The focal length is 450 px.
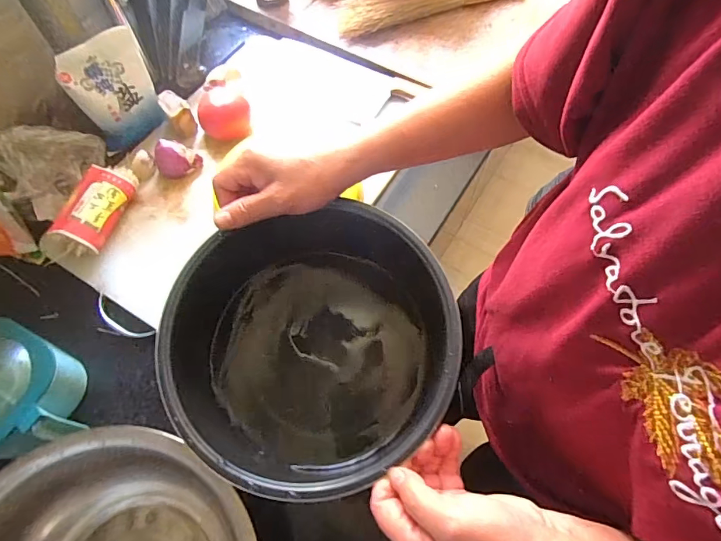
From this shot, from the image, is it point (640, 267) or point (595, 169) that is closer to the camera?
point (640, 267)

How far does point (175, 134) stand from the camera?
2.170 feet

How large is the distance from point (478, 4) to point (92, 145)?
67.0 cm

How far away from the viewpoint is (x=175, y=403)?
33.2 centimetres

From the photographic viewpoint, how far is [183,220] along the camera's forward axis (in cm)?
60.8

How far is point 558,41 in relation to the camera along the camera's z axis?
270 millimetres

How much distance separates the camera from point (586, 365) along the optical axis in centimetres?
23.6

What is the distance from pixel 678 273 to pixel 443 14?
730 mm

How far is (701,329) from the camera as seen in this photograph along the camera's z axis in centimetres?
18.2

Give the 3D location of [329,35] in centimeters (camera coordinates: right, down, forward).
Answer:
(-5.1, -39.1, 74.2)

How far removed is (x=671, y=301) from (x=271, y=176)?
272 mm

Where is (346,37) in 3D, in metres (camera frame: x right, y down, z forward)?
(-0.023, -0.382, 0.731)

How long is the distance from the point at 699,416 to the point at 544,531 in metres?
0.124

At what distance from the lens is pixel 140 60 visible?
24.33 inches

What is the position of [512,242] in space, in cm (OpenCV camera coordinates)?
(12.6, -2.3, 37.0)

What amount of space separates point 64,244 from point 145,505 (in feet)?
1.062

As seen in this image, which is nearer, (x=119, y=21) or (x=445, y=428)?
(x=445, y=428)

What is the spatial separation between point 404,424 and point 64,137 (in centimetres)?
55.9

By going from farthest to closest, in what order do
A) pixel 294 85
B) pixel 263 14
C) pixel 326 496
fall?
1. pixel 263 14
2. pixel 294 85
3. pixel 326 496

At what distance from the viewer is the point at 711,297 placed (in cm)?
17.6

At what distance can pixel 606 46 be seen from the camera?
213 millimetres

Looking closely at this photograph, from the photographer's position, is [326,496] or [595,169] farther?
[326,496]

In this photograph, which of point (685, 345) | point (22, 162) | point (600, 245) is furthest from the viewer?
point (22, 162)
